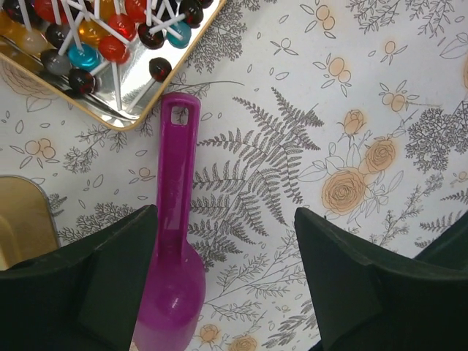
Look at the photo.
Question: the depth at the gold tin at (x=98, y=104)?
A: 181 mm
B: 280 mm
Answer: A

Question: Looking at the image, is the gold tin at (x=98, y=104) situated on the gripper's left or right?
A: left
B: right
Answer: A

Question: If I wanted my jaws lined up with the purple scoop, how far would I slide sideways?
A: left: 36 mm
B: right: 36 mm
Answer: A

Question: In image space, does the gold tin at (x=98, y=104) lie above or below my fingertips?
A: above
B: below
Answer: A

